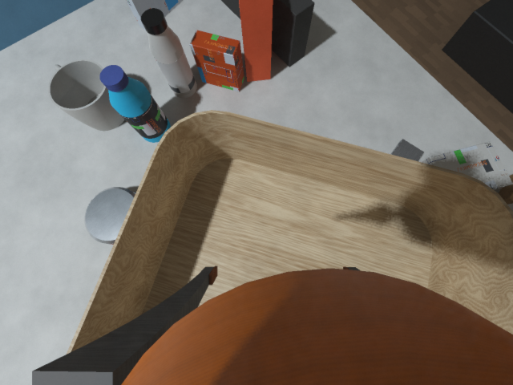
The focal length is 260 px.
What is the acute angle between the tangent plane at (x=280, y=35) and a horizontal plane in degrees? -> 90 degrees
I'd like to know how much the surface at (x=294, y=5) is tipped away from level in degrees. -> 0 degrees
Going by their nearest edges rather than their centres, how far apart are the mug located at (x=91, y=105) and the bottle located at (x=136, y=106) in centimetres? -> 2.5 cm
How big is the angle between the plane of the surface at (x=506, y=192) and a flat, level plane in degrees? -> 89 degrees
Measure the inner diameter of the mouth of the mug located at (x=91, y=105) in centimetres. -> 8.3 cm
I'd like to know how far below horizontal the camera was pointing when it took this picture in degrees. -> 75 degrees
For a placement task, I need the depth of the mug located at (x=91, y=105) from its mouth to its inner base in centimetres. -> 6.9 cm
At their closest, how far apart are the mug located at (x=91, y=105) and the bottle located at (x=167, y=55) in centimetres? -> 7.7 cm
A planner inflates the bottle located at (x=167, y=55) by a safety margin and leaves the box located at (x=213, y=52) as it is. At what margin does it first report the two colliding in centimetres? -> 1.1 cm
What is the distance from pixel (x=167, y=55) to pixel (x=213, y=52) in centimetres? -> 6.8 cm
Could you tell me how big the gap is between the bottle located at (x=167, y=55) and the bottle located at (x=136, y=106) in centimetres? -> 4.4 cm
